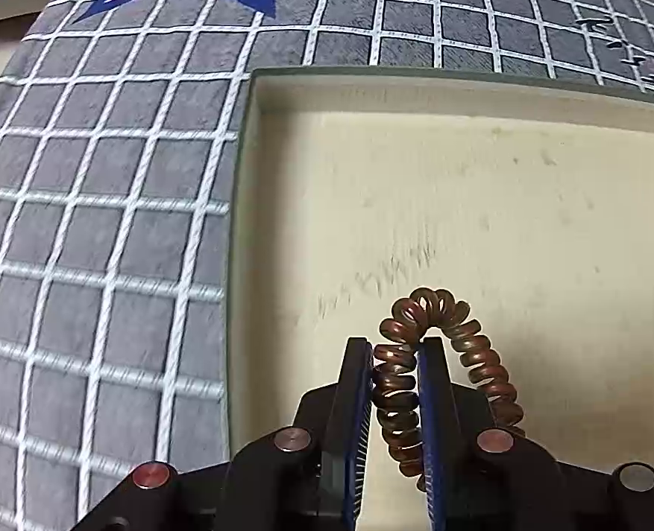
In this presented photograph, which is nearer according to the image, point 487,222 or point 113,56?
point 487,222

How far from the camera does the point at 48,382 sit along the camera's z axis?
0.190 metres

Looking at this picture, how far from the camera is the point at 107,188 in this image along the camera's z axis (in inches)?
8.87

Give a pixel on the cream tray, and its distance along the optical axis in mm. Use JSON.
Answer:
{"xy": [466, 97], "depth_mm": 225}

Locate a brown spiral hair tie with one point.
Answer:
[451, 321]

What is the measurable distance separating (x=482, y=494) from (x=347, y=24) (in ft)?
0.912

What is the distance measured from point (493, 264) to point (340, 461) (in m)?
0.160

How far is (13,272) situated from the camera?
0.208 meters

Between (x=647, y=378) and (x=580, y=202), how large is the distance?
4.04 inches

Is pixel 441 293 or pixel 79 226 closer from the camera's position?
pixel 441 293

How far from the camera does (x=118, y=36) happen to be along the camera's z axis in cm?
26.7

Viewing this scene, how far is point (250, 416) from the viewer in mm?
180

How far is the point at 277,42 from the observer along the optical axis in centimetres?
26.0

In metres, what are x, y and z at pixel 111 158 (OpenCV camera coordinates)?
(-0.122, -0.057, 0.232)

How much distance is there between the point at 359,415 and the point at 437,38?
0.847ft

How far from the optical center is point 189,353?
0.197 m

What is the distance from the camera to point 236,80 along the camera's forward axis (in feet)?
0.820

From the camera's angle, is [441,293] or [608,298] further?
[608,298]

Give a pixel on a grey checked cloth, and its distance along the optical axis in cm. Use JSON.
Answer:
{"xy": [93, 187], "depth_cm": 22.6}

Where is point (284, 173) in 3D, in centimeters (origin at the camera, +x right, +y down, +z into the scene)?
(-2.2, -4.5, 22.4)
